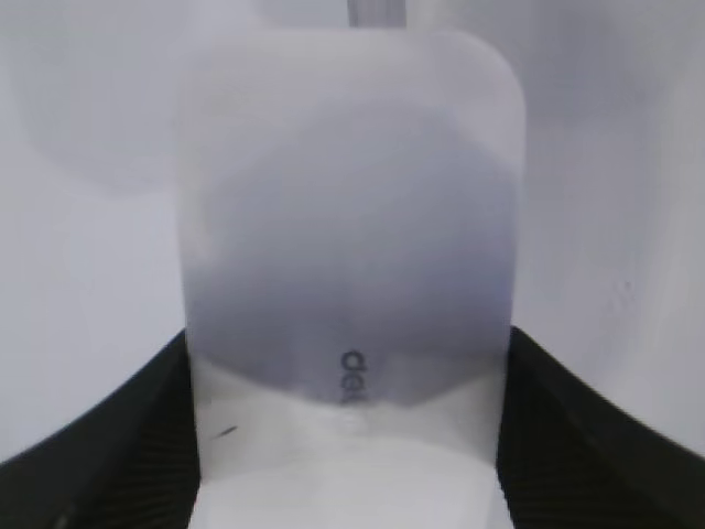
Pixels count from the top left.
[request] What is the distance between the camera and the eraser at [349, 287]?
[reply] roughly 9.9 centimeters
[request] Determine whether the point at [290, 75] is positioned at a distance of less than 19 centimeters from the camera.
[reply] yes
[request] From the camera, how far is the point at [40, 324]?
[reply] roughly 23.5 centimeters
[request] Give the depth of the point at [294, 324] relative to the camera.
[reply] roughly 10.1 centimeters
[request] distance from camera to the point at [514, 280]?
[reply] roughly 27.2 centimeters
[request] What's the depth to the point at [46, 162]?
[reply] roughly 22.8 centimeters
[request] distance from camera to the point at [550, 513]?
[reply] roughly 8.7 centimeters
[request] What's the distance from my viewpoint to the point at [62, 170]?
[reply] roughly 22.9 centimeters
